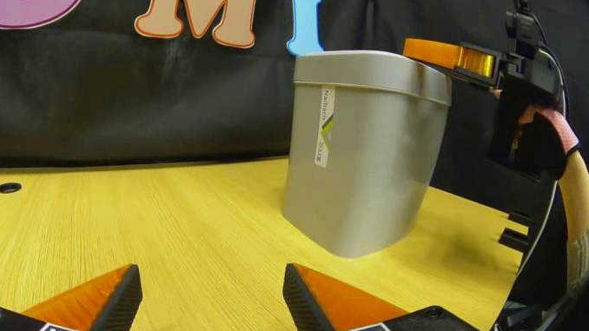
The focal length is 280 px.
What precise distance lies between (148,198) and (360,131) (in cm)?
35.5

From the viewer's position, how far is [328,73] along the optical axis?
0.322 meters

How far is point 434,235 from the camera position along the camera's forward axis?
1.466 feet

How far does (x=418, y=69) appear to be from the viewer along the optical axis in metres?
0.289

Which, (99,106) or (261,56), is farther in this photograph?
(261,56)

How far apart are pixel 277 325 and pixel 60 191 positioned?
43.4 centimetres

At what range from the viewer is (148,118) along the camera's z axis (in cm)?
50.8

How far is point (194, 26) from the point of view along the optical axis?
1.588 feet

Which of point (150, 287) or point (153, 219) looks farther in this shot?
point (153, 219)

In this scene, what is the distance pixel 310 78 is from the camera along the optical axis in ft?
1.144

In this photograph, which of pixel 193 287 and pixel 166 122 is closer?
pixel 193 287

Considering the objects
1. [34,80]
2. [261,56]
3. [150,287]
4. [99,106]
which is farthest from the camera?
[261,56]

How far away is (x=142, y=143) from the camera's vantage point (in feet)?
1.721

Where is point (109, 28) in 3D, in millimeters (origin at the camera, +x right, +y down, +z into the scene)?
(-316, -290, 364)

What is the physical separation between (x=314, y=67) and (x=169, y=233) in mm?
314

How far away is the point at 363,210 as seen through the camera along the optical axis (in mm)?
331

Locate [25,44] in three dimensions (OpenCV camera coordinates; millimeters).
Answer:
(-444, -246, 265)

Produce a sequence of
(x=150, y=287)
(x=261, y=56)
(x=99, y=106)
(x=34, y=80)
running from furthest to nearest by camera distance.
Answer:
(x=261, y=56) > (x=99, y=106) > (x=34, y=80) > (x=150, y=287)

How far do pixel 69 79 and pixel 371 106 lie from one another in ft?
1.641

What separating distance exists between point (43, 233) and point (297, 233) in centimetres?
35.8

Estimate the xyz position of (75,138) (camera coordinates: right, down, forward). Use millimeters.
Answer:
(-427, -59, 422)

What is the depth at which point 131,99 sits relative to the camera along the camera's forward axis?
0.465 m

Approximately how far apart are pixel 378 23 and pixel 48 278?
4.128 feet
